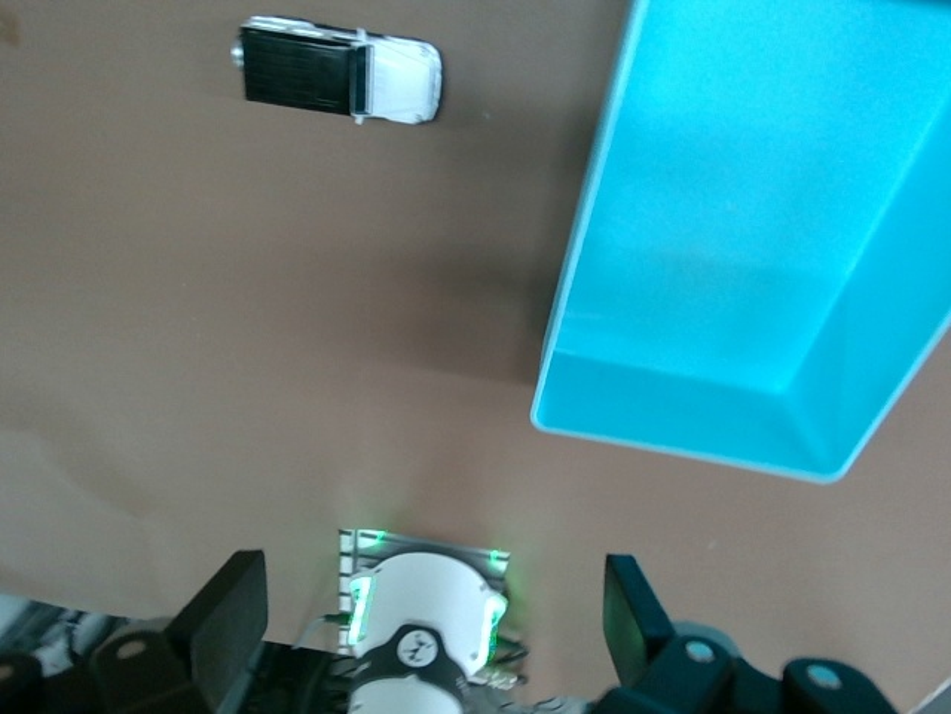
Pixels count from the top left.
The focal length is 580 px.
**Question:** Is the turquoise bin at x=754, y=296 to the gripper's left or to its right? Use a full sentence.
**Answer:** Measured against the claw, the turquoise bin at x=754, y=296 lies right.

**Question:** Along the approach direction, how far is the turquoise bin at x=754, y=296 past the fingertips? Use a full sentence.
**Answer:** Along the tool axis, the turquoise bin at x=754, y=296 sits beyond the tool tip by 305 millimetres.

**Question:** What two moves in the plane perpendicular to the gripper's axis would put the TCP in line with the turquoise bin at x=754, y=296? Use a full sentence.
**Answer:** To center the turquoise bin at x=754, y=296 on the tool axis, the gripper moves 235 millimetres right and 75 millimetres up.

